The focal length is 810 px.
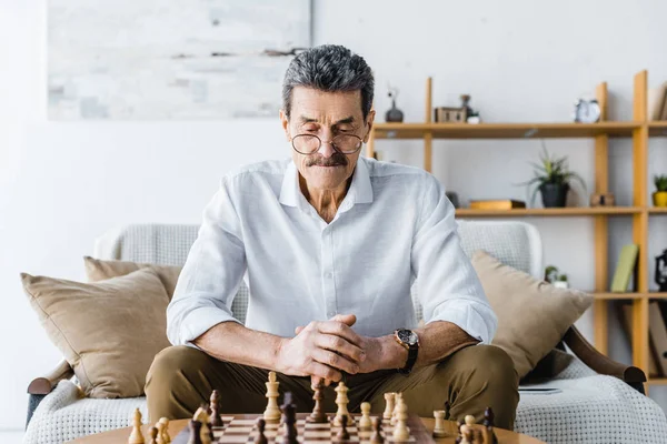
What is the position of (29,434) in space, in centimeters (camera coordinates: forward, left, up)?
(208, 78, -55)

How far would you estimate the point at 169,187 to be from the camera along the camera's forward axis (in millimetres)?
3879

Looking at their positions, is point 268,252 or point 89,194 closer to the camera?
point 268,252

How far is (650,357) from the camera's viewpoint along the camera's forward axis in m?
3.79

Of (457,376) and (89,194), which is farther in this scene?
(89,194)

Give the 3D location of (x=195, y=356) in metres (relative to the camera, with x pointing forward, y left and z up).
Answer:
(1.65, 0.28, -0.27)

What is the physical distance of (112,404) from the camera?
223 cm

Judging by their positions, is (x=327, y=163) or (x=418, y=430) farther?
(x=327, y=163)

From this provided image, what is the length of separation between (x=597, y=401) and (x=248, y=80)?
233 centimetres

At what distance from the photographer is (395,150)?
13.1 feet

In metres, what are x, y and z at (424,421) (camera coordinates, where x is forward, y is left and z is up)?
(1.50, -0.17, -0.37)

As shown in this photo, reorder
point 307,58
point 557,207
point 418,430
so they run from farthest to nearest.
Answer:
point 557,207, point 307,58, point 418,430

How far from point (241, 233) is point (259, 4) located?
2.16 meters

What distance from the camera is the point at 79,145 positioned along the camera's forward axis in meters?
3.87

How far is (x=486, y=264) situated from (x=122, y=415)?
1.29m

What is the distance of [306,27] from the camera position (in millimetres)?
3865

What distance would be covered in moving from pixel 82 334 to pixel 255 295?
0.71m

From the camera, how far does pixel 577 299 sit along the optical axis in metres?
2.64

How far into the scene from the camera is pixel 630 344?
3.92 metres

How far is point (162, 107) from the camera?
3.86 meters

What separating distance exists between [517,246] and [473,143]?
122 centimetres

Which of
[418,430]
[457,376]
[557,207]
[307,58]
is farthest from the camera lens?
[557,207]

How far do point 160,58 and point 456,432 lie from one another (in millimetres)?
2900
